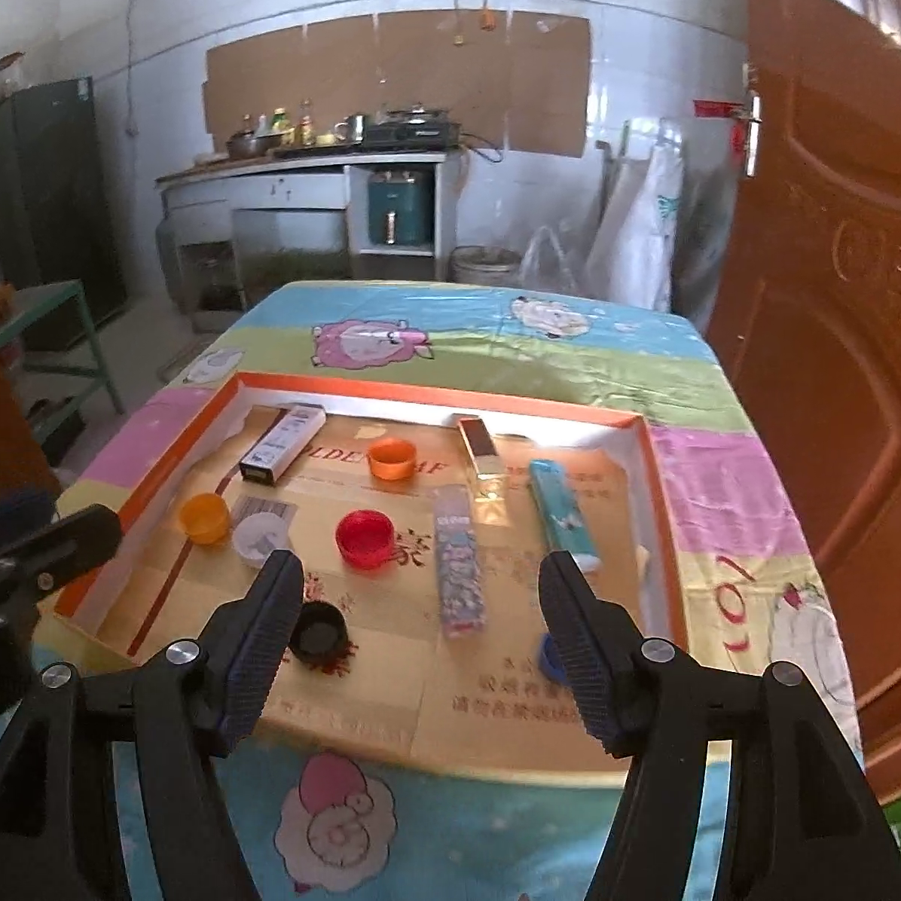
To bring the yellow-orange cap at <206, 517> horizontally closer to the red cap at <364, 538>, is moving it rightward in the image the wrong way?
no
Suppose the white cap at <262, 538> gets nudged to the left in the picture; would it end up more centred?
no
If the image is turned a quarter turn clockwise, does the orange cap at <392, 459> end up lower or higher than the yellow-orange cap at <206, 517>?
lower
